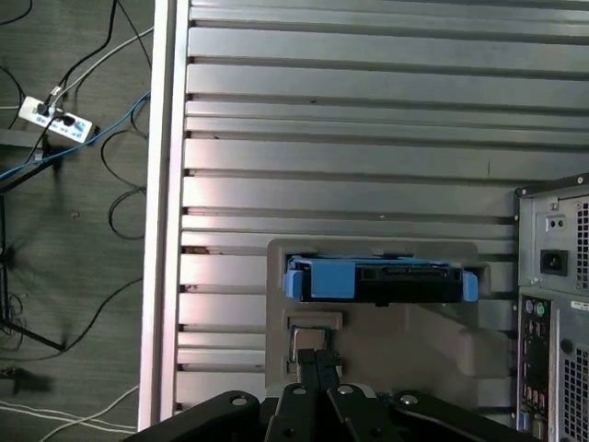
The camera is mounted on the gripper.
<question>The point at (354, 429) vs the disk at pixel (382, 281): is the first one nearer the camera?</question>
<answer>yep</answer>
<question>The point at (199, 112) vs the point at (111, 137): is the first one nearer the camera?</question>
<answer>yep</answer>
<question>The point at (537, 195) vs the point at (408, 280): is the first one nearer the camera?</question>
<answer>nope</answer>
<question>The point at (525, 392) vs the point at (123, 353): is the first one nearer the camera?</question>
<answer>yep</answer>
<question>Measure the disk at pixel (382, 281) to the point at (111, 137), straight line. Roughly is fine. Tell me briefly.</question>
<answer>That's roughly 1.24m.</answer>
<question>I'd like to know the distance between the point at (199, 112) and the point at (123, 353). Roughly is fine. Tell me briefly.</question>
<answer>About 1.07m apart.</answer>
